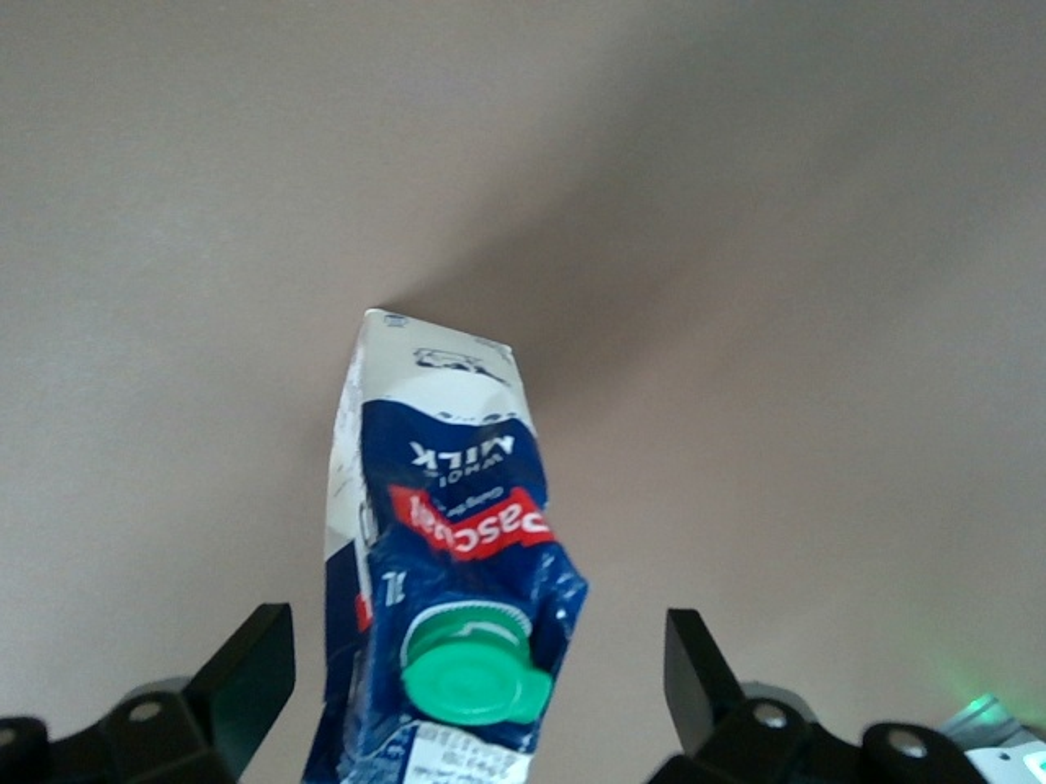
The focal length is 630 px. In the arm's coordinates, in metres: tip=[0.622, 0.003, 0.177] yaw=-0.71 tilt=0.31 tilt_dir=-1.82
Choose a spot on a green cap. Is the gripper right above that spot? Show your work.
Green cap: pixel (469, 673)
Where the gripper would land: (485, 624)
Offset right in the image ≈ -0.006 m
Offset up in the image ≈ -0.002 m
Image right, in the arm's axes = (cos(yaw), sin(yaw)) = (cos(-0.71), sin(-0.71)) = (0.758, -0.652)
Image up, in the arm's axes = (-sin(yaw), cos(yaw)) = (0.652, 0.758)
Move = offset right · image right + offset up · image up = -0.006 · (0.758, -0.652) + (-0.002) · (0.652, 0.758) = (-0.006, 0.002) m
Target = tip + move = (0.622, 0.003) + (-0.006, 0.002) = (0.616, 0.005) m
Distance to move = √((-0.006)² + 0.002²) = 0.006 m
Lined up (within 0.02 m)? 0.006 < 0.02, so yes
